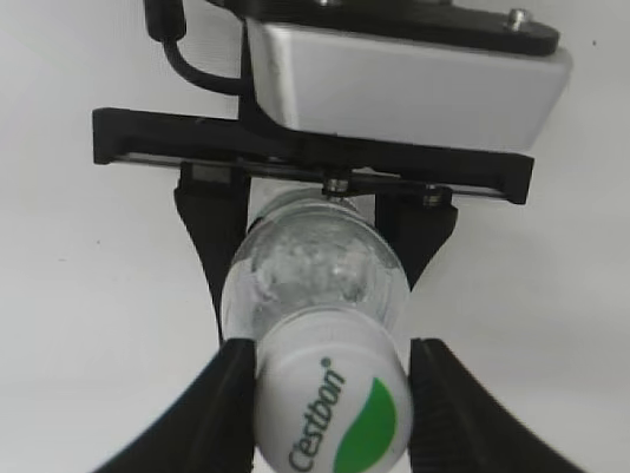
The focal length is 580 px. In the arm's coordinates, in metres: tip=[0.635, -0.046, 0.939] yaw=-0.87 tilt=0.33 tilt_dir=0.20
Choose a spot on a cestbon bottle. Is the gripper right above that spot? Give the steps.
Cestbon bottle: at (315, 270)
Where the gripper would land: (334, 383)
Gap right in the image ≈ 0.001 m
Gap up in the image ≈ 0.019 m
Image right, in the arm's axes = (cos(yaw), sin(yaw)) = (cos(-0.87), sin(-0.87)) = (0.645, -0.764)
Image up, in the arm's axes = (-sin(yaw), cos(yaw)) = (0.764, 0.645)
Move = gap right × image right + gap up × image up = 0.001 × (0.645, -0.764) + 0.019 × (0.764, 0.645) = (0.015, 0.011) m
Target = tip + move = (0.635, -0.046) + (0.015, 0.011) = (0.650, -0.035) m
Length of the move = √(0.015² + 0.011²) = 0.019 m
Lined up (within 0.02 m)? 0.019 < 0.02, so yes
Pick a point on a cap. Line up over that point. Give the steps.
Cap: at (335, 409)
Where the gripper would land: (334, 383)
Gap right in the image ≈ -0.004 m
Gap up in the image ≈ 0.003 m
Image right, in the arm's axes = (cos(yaw), sin(yaw)) = (cos(-0.87), sin(-0.87)) = (0.645, -0.764)
Image up, in the arm's axes = (-sin(yaw), cos(yaw)) = (0.764, 0.645)
Move = gap right × image right + gap up × image up = -0.004 × (0.645, -0.764) + 0.003 × (0.764, 0.645) = (0.000, 0.005) m
Target = tip + move = (0.635, -0.046) + (0.000, 0.005) = (0.635, -0.041) m
Length of the move = √(0.000² + 0.005²) = 0.005 m
Lined up already (within 0.02 m)? 0.005 < 0.02, so yes
